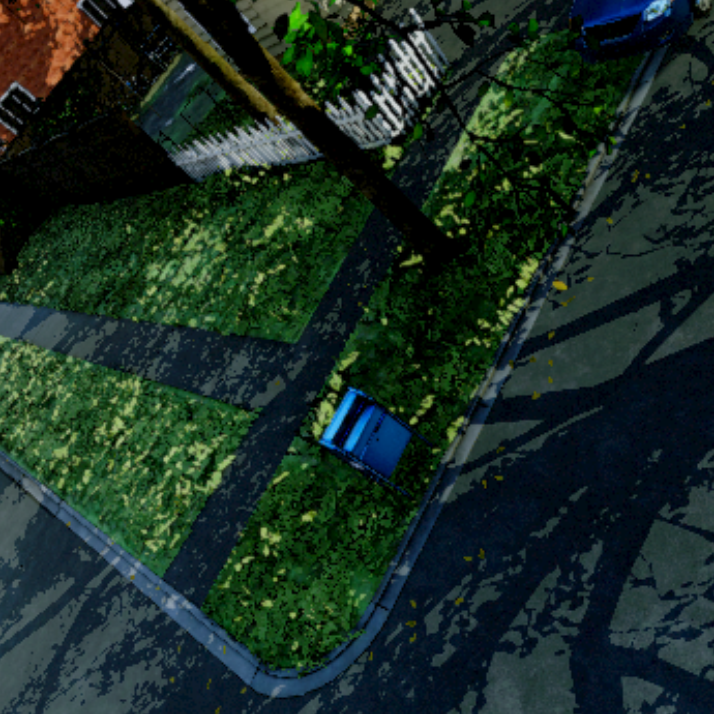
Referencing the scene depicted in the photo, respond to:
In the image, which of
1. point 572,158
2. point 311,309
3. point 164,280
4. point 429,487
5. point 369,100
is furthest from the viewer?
point 164,280

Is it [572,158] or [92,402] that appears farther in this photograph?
[92,402]

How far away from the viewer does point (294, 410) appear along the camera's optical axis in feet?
32.4

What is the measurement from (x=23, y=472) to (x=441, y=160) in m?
11.6

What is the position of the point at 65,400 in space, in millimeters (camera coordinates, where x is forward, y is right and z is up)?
(16274, -6566, -1090)

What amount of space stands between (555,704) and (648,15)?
8196 millimetres

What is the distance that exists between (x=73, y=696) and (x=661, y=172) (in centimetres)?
1058

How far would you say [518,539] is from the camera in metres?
6.16

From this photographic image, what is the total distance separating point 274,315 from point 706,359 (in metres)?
7.55

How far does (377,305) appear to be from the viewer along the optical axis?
984 centimetres

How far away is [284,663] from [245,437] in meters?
3.87

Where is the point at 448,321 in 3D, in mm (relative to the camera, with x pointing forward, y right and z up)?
(8528, 1212, 431)

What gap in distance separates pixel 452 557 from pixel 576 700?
76.6 inches

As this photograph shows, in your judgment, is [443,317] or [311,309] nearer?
[443,317]

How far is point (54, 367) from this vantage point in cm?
1795

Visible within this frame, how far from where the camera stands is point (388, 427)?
7091 millimetres

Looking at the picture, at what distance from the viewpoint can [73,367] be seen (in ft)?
56.0

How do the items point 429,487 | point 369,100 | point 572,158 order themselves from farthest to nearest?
point 369,100 > point 572,158 > point 429,487

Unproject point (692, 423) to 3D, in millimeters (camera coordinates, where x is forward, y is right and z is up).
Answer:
(5604, 3039, -596)

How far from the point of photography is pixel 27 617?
1190 cm

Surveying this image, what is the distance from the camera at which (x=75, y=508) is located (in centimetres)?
1301

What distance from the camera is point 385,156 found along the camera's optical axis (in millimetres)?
11845

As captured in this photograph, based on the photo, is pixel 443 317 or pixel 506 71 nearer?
pixel 443 317
